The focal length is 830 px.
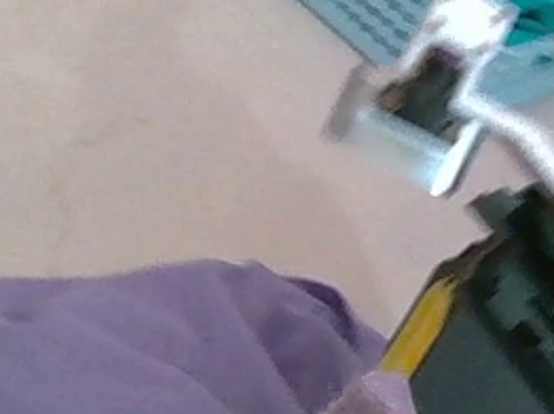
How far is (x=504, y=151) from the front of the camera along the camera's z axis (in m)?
0.605

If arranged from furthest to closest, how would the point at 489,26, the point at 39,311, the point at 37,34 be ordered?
the point at 37,34 → the point at 39,311 → the point at 489,26

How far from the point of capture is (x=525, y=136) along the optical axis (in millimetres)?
214

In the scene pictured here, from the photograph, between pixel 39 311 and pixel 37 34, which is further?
pixel 37 34

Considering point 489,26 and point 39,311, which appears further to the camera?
point 39,311

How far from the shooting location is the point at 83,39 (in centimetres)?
54.7

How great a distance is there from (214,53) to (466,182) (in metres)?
0.195

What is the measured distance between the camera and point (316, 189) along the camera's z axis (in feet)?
1.677

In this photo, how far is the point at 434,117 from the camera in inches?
8.51

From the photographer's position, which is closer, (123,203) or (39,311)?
(39,311)

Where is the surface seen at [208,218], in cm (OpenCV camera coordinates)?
(-3.6, 0.6, 46.6)

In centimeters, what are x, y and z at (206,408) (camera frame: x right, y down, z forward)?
(-2.5, 7.5, 32.2)

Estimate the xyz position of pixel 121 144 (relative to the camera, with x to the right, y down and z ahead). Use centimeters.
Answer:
(-8.6, -3.6, 48.7)

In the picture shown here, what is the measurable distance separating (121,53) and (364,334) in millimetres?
252

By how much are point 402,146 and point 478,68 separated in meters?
0.029

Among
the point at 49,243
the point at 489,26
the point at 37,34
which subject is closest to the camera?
the point at 489,26

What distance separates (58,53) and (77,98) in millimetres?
42

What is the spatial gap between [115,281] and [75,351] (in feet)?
0.210

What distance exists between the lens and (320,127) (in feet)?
1.826

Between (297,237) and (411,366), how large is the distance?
0.243 m

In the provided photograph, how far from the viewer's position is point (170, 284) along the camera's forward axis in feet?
1.283

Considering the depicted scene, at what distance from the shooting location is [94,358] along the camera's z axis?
327 millimetres

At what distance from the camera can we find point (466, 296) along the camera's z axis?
22.5 centimetres
